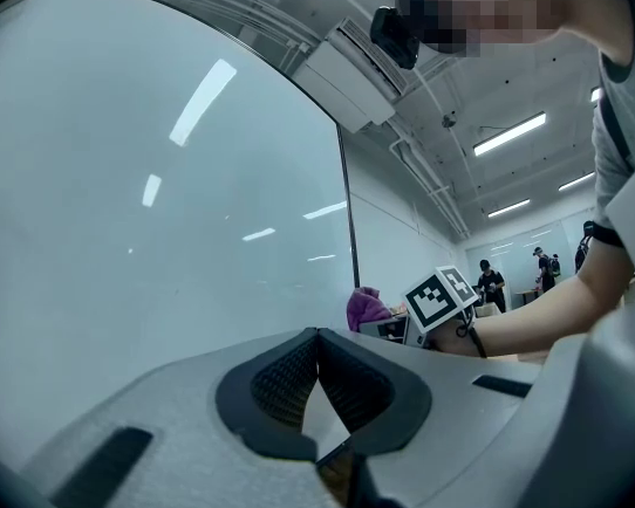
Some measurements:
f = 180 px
distant one of point (432, 343), point (349, 270):
point (349, 270)
distant one of point (464, 211), point (231, 109):
point (464, 211)
distant one of point (436, 237), point (403, 280):
point (436, 237)
point (327, 246) z distance from camera:
347 mm
